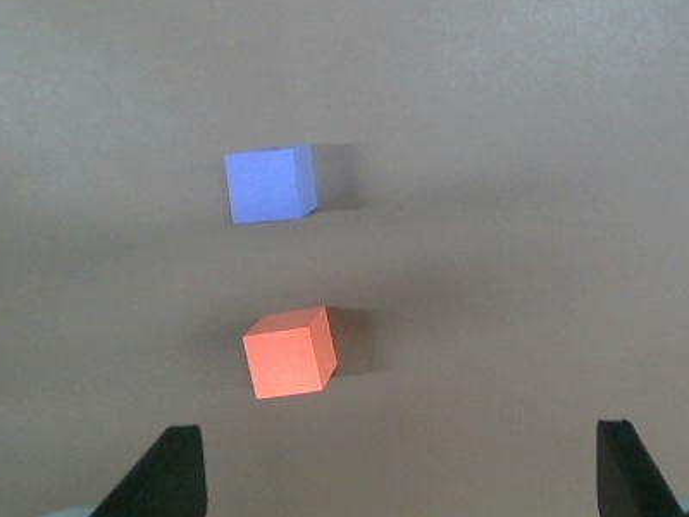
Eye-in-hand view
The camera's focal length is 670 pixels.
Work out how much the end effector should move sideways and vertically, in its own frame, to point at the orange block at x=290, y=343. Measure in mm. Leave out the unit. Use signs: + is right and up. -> (-122, -123)
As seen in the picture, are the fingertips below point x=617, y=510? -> no
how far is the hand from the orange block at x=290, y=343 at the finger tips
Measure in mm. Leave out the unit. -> 446
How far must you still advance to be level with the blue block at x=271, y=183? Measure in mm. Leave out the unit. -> 407
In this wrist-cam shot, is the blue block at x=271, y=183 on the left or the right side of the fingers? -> left
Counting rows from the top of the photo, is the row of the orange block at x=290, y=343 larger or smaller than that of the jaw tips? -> smaller
